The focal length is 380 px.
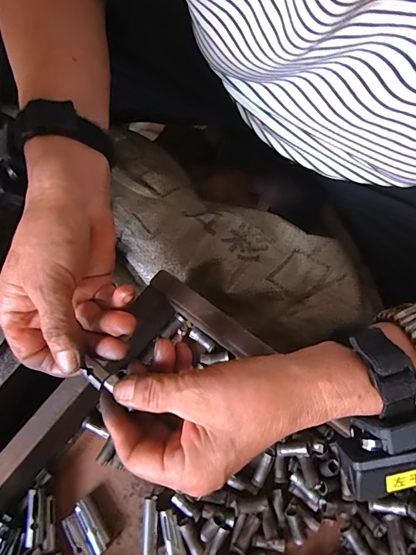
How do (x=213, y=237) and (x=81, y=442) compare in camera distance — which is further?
(x=213, y=237)

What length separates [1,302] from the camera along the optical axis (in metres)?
0.252

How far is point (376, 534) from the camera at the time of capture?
0.269m

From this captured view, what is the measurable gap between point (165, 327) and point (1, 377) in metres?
0.135

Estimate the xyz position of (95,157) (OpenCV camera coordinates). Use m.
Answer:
(-0.081, -0.087, 0.277)

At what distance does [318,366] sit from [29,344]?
0.190m

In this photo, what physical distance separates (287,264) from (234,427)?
0.191 meters

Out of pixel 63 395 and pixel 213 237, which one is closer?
pixel 63 395

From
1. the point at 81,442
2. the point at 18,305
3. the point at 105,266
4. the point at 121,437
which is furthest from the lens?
the point at 81,442

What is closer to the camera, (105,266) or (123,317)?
(123,317)

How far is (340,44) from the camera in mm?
229

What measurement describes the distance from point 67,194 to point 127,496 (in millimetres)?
236

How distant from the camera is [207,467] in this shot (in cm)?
20.4

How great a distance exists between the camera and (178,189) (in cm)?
38.3

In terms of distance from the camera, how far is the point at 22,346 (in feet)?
0.862

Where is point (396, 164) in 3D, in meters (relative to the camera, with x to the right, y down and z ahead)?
(0.147, -0.088, 0.292)

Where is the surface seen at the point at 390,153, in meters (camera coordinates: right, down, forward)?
(0.136, -0.092, 0.279)

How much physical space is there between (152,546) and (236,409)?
0.536 ft

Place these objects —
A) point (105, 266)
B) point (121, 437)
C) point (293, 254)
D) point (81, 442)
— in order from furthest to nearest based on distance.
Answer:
1. point (293, 254)
2. point (81, 442)
3. point (105, 266)
4. point (121, 437)

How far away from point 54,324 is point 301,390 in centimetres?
15.2

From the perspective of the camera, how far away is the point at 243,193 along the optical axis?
796 millimetres

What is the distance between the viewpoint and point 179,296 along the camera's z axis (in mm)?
297

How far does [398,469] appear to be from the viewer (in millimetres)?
214
